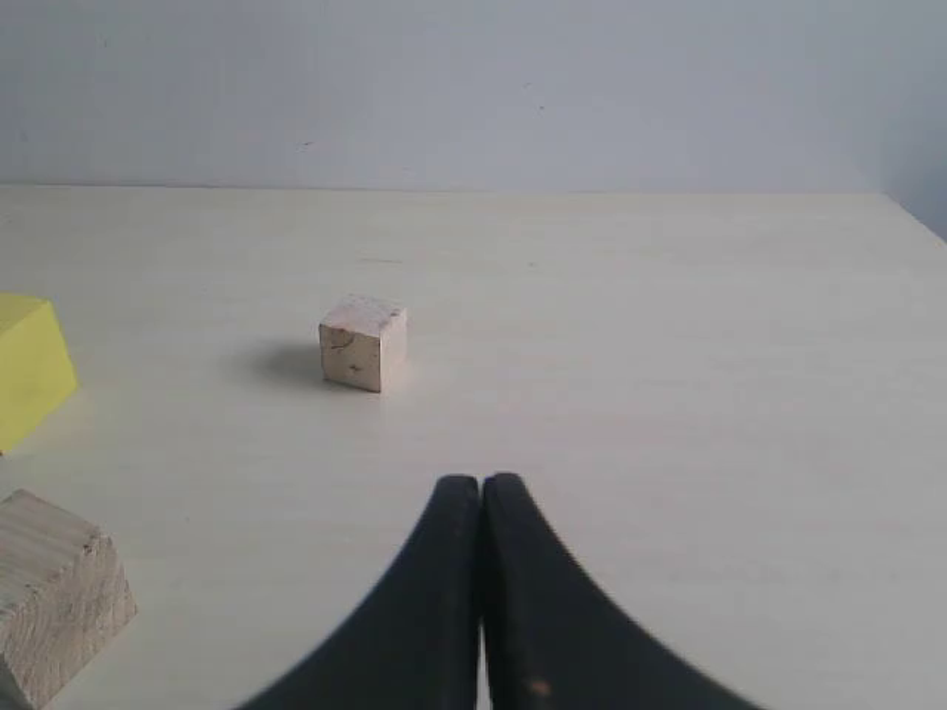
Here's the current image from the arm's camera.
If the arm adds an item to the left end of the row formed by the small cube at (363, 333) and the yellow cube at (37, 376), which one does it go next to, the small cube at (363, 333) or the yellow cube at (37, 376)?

the yellow cube

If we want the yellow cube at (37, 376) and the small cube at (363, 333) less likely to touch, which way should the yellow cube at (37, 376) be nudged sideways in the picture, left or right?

left

